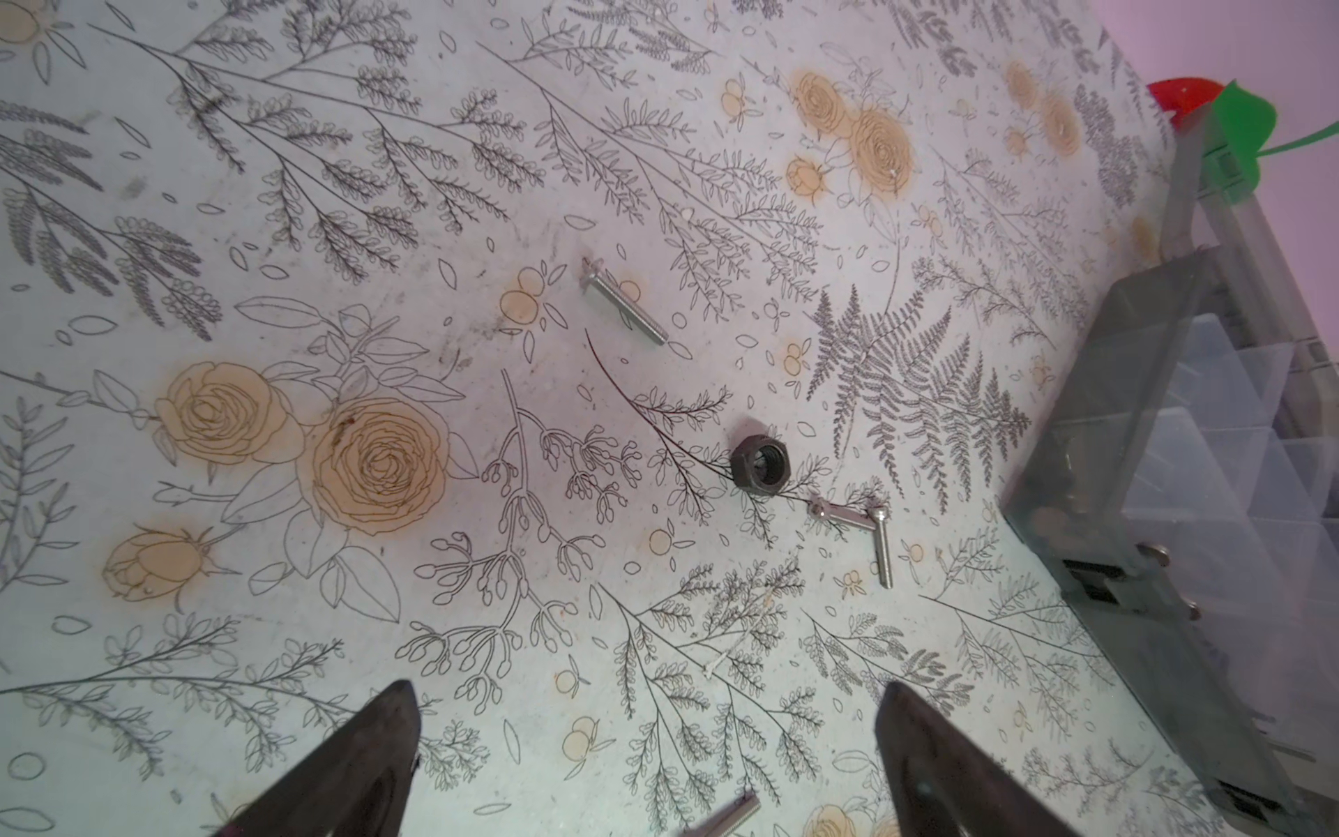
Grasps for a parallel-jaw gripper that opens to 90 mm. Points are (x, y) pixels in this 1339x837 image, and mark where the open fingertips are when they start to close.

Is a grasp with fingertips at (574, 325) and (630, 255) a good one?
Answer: Yes

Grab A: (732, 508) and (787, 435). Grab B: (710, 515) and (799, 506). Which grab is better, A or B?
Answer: A

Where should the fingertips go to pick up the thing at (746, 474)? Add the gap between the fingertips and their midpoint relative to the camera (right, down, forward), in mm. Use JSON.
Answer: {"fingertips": [[752, 407], [759, 524]], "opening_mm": 44, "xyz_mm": [41, 12, 190]}

